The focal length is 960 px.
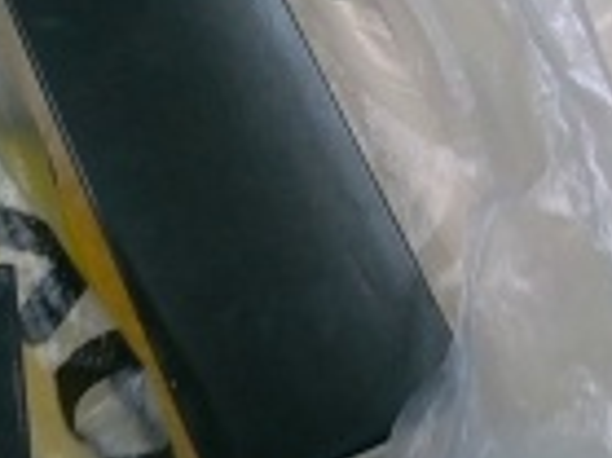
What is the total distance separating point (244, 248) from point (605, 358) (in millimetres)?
92

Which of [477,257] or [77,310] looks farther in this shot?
[477,257]

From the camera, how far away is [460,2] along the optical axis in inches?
9.61

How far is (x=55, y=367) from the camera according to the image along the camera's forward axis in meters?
0.18

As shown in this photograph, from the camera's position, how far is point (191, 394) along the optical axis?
165 millimetres

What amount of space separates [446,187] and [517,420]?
0.191ft

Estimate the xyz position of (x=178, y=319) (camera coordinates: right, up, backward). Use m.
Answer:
(-0.022, -0.016, -0.168)

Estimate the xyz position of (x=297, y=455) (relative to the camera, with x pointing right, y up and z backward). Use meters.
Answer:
(-0.002, -0.039, -0.162)

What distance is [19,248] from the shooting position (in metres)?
0.19

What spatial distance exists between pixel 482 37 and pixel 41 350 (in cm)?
13.2

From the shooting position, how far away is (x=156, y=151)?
0.18 m

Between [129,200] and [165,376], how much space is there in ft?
0.11

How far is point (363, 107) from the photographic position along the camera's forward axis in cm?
23.4

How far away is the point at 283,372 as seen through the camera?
0.17 m

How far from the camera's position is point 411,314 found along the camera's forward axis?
0.561 feet

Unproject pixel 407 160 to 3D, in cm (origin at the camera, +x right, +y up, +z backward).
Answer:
(2.4, 1.6, -23.1)

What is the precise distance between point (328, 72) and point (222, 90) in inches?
2.42

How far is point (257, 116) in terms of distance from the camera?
0.18 metres

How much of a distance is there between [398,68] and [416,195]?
0.109 feet

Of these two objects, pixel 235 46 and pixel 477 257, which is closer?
pixel 235 46
